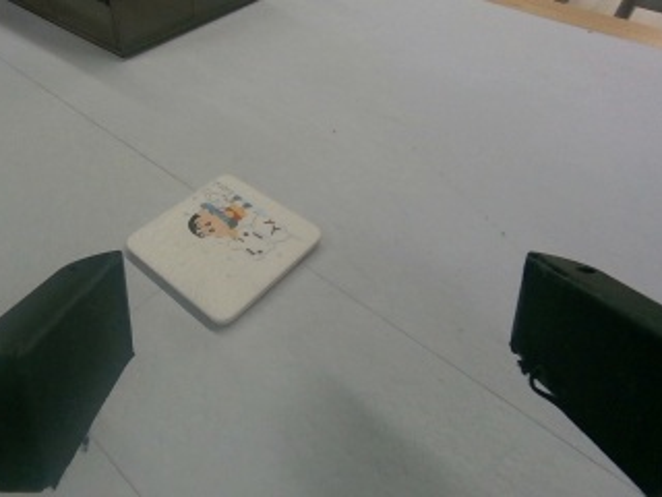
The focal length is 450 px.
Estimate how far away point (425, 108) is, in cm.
24.9
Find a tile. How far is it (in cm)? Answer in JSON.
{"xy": [224, 247], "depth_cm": 17.5}
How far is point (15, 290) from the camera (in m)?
0.168
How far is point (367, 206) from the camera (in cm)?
19.9
